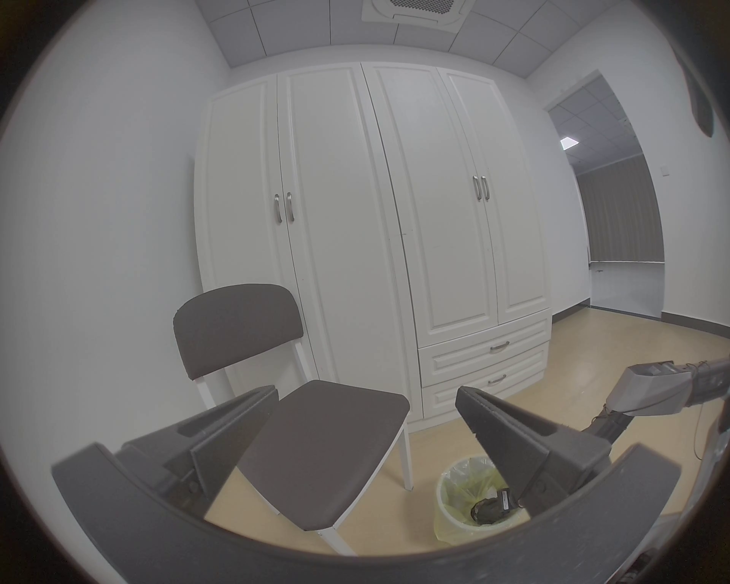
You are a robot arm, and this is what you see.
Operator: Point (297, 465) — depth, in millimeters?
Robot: 293 mm.
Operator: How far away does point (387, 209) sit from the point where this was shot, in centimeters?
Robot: 68.3 cm.
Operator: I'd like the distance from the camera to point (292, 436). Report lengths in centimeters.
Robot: 37.8 cm.
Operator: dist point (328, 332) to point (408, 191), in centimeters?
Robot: 60.4 cm.
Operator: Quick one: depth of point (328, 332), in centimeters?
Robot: 70.9 cm.
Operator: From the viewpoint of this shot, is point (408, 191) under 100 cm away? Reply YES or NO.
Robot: YES.
